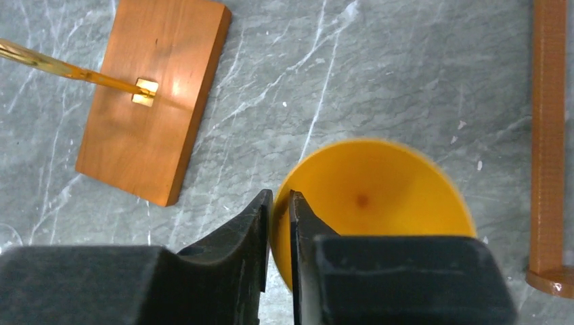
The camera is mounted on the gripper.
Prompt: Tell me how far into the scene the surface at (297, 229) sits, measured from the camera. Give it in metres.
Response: 0.094 metres

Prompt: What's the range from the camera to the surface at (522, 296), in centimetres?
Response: 25.3 centimetres

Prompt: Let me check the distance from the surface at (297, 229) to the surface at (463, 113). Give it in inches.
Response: 9.2 inches

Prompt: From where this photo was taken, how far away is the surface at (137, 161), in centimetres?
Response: 30.6 centimetres

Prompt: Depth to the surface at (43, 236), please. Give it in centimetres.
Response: 35.4 centimetres

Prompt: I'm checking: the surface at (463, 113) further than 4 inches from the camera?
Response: yes

